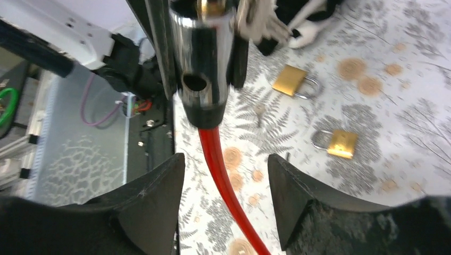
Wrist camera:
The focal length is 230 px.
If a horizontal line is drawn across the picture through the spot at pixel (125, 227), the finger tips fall above it.
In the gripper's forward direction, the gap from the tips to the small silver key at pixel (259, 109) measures 204 millimeters.
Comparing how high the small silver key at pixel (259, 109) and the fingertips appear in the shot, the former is higher.
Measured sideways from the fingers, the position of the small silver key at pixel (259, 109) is 56 millimeters right.
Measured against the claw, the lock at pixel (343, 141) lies right.
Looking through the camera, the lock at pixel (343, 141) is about 314 millimeters away.
